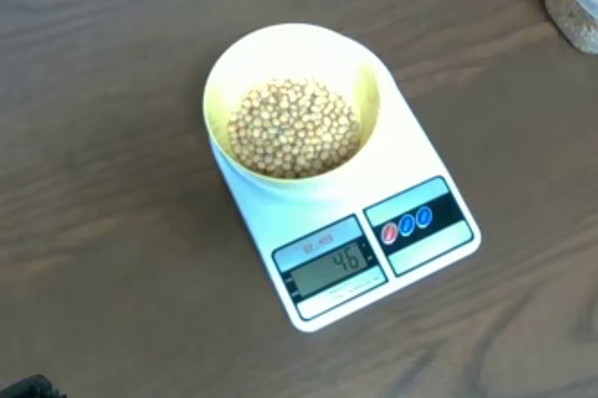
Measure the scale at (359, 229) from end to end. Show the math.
Physical size ≈ 20.5 cm
Opposite edges: (261, 28), (393, 293)
Apparent size = √((393 − 261)² + (293 − 28)²) = 296 px
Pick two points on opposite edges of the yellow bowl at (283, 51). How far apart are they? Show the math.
Physical size ≈ 11.3 cm
Opposite edges: (265, 183), (317, 27)
Apparent size = √((317 − 265)² + (183 − 27)²) = 164 px
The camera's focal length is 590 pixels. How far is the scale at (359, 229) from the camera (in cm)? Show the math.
Depth = focal length × physical size ÷ apparent size = 590 × 20.5 ÷ 296 = 40.9 cm
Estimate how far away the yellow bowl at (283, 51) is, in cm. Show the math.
Depth = focal length × physical size ÷ apparent size = 590 × 11.3 ÷ 164 = 40.7 cm
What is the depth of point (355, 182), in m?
0.433
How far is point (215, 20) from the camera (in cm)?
50.6
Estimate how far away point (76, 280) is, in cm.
42.0
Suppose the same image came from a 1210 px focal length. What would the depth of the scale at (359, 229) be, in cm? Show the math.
Depth = focal length × physical size ÷ apparent size = 1210 × 20.5 ÷ 296 = 83.8 cm
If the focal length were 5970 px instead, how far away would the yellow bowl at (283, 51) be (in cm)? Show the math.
Depth = focal length × physical size ÷ apparent size = 5970 × 11.3 ÷ 164 = 411.3 cm
